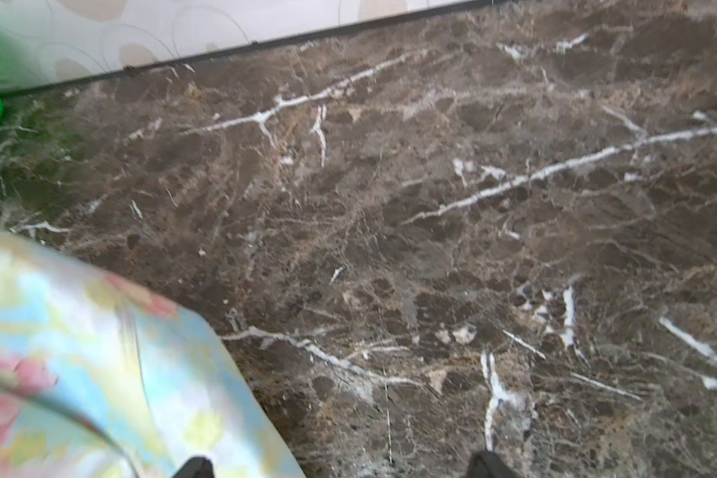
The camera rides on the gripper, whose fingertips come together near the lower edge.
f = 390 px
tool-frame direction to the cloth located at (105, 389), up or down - down
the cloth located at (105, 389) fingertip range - 20 centimetres
